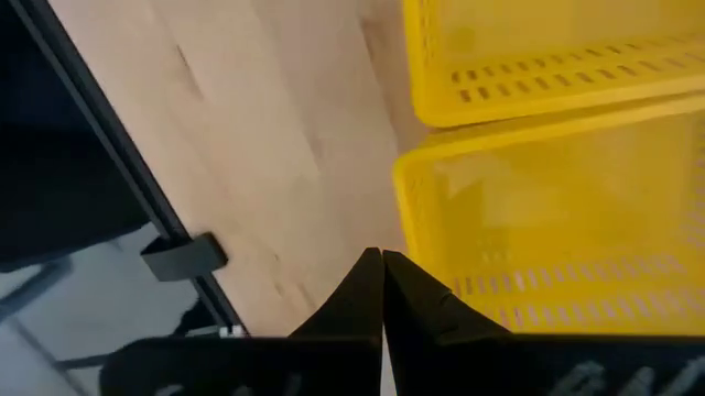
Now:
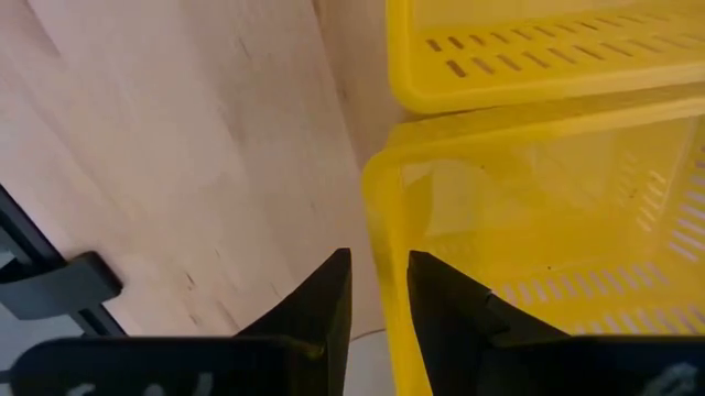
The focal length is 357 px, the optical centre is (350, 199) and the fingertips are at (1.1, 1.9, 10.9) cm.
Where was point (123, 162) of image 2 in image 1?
[235, 165]
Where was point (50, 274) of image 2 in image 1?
[180, 248]
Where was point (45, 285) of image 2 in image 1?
[176, 256]
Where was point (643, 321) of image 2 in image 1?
[654, 303]
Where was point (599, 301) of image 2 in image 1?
[614, 284]
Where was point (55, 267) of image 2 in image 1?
[184, 243]
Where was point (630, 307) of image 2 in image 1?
[643, 290]
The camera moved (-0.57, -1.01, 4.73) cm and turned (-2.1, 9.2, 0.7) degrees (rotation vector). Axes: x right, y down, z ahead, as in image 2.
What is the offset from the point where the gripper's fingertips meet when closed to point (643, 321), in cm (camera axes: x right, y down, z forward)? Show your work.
Match in image 1: (654, 303)
Lens distortion: small
Corrected for the turn = (654, 303) rotated by (2.1, -9.2, -0.7) degrees = (565, 275)
Parallax in x = 565 − 643 = -78 px
Pixels from centre = 565 − 350 = 215 px
Depth = (focal length × move right − pixels from centre × move ahead) ÷ parallax = (357 × (-0.57) − 215 × 4.73) ÷ (-78) = (-203.49 − 1016.95) ÷ (-78) = -1220.44 ÷ (-78) = 15.6 cm
Right of the camera ≈ 13.0 cm
Down from the camera ≈ 5.4 cm
Offset = (right, down, depth) − fingertips = (13.0, 5.4, 15.6) − (1.1, 1.9, 10.9) = (11.9, 3.5, 4.7) cm
Is that point where the fingertips would close? no
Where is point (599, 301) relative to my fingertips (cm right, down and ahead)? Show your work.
Match in image 1: (614, 284)
Lens distortion: small
Corrected for the turn = (614, 284) rotated by (2.1, -9.2, -0.7) degrees = (533, 260)
Parallax in x = 533 − 599 = -66 px
Pixels from centre = 533 − 350 = 183 px
Depth = (focal length × move right − pixels from centre × move ahead) ÷ parallax = (357 × (-0.57) − 183 × 4.73) ÷ (-66) = (-203.49 − 865.59) ÷ (-66) = -1069.08 ÷ (-66) = 16.2 cm
Right of the camera ≈ 11.5 cm
Down from the camera ≈ 4.7 cm
Offset = (right, down, depth) − fingertips = (11.5, 4.7, 16.2) − (1.1, 1.9, 10.9) = (10.4, 2.8, 5.3) cm
Is that point where the fingertips would close? no
